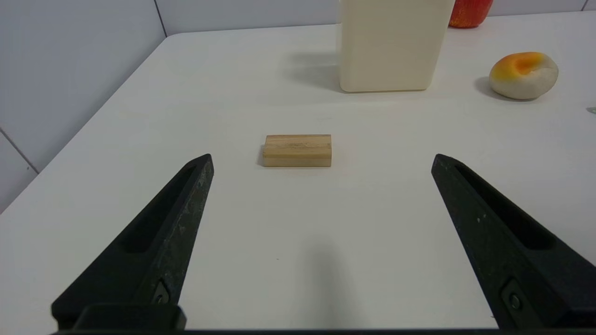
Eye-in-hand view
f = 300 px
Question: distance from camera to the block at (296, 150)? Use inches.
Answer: 10.7 inches from the camera.

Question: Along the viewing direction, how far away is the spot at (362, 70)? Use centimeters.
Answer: About 34.8 centimeters from the camera.

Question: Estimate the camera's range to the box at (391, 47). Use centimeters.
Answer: About 32.6 centimeters from the camera.

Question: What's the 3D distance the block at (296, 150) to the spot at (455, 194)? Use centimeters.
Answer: 17.7 centimeters

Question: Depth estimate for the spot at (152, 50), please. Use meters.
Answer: It's roughly 0.549 meters from the lens.

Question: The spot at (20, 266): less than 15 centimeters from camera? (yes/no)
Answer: no

